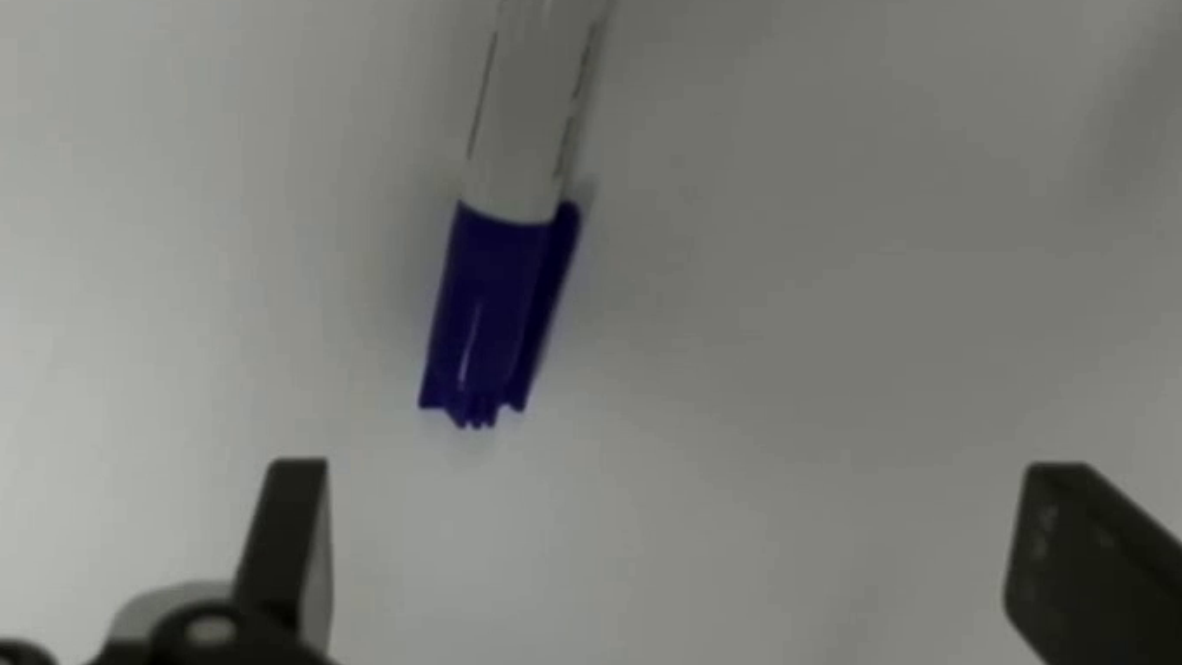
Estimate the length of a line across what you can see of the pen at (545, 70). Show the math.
True size ≈ 1.7 cm
Opposite edges: (486, 58), (593, 80)
Apparent size = √((593 - 486)² + (80 - 58)²) = 109 px
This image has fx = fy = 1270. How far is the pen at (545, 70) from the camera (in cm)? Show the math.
Distance from the camera = focal length × true size / apparent size = 1270 × 1.7 / 109 = 19.8 cm
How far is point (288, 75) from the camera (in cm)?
20.0
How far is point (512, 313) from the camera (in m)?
0.207
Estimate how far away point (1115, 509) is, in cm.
14.1
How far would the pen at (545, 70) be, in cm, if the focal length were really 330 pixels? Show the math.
Distance from the camera = focal length × true size / apparent size = 330 × 1.7 / 109 = 5.1 cm
